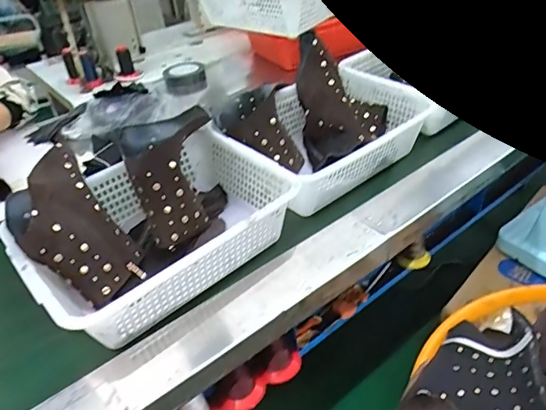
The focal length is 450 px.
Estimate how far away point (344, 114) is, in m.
0.961
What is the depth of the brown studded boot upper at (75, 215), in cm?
70.8
